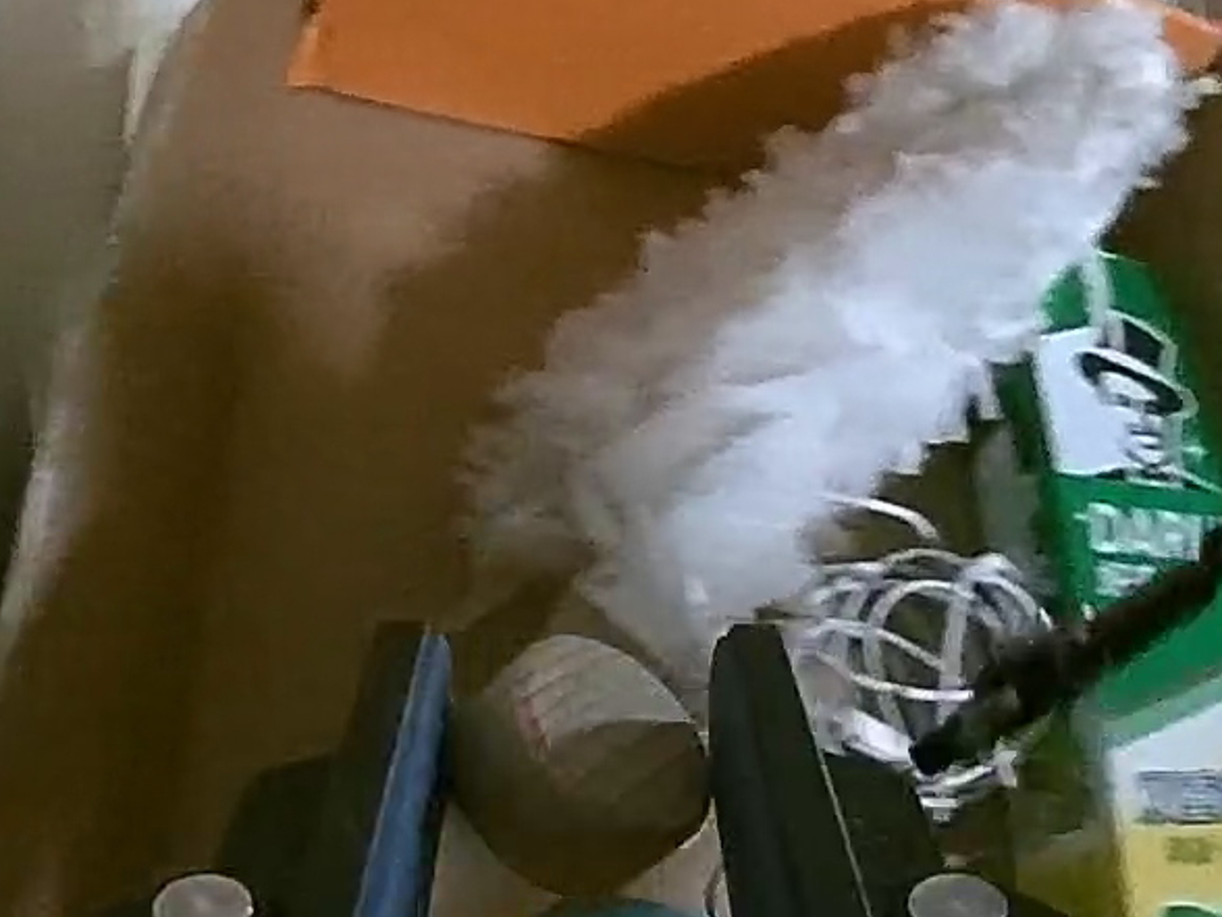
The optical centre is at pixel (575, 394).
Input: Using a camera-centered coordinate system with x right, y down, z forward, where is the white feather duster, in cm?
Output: (5.0, -0.2, 22.7)
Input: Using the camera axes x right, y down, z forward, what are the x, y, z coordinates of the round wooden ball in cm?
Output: (0.1, 3.6, 10.9)
